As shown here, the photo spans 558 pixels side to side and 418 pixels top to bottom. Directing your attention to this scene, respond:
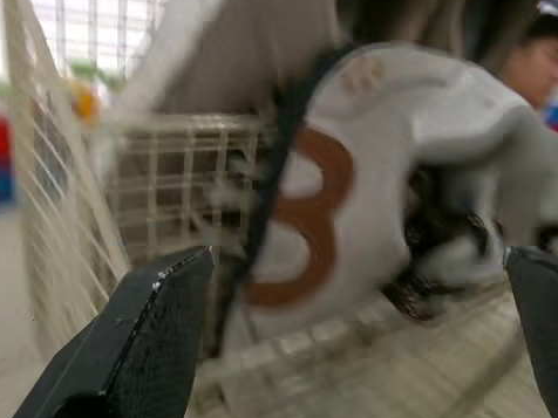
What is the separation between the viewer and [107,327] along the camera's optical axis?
6.6cm

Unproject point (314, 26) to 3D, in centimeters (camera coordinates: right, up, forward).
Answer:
(1.2, 6.0, 15.3)

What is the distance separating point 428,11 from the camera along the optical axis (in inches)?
7.09

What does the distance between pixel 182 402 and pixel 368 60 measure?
11.3 centimetres

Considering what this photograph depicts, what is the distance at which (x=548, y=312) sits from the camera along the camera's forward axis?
0.08m

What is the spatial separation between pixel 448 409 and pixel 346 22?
0.866 ft

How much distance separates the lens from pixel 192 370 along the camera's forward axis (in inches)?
3.50

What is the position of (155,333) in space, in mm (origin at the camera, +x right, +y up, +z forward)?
(-18, -19, 70)

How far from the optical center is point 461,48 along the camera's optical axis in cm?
20.2

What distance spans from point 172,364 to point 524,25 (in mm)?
221

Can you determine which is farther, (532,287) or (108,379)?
(532,287)

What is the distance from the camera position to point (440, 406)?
30.8cm

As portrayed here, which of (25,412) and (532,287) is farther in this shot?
(532,287)

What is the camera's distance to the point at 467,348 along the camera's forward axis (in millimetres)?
369

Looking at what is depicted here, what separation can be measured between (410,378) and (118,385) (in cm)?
31.2

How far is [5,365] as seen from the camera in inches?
11.63

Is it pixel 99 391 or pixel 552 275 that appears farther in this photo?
pixel 552 275

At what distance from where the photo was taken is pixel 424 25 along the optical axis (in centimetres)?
18.6

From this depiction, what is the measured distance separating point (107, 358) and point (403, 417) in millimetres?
284

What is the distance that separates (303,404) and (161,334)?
0.25 meters

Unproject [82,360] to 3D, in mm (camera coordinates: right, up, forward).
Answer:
(-26, -20, 62)
